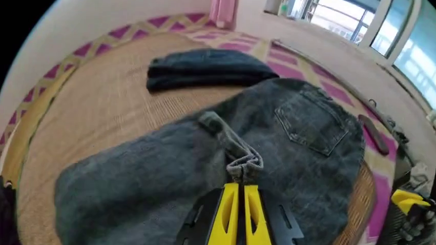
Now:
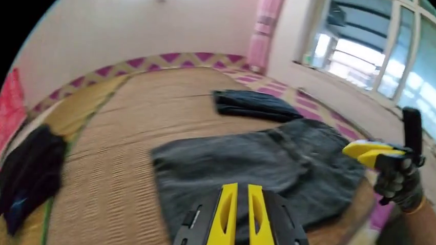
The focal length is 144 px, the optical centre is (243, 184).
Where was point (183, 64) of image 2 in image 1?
[135, 36]
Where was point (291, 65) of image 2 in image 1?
[263, 17]
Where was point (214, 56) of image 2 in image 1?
[171, 19]
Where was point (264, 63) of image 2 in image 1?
[230, 17]
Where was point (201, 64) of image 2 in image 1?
[156, 30]
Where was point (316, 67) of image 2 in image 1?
[295, 18]
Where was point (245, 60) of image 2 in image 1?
[207, 17]
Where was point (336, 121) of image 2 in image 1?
[321, 78]
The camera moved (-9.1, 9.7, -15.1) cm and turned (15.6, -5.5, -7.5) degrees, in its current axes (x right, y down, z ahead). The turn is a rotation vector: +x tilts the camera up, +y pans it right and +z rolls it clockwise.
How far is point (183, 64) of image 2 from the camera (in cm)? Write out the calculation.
Same point in image 1: (135, 36)
Lens distortion: too large to triangulate
Estimated depth ≈ 160.0 cm
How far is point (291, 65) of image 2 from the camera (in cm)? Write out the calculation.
Same point in image 1: (263, 17)
Lens distortion: too large to triangulate
Estimated depth ≈ 145.5 cm
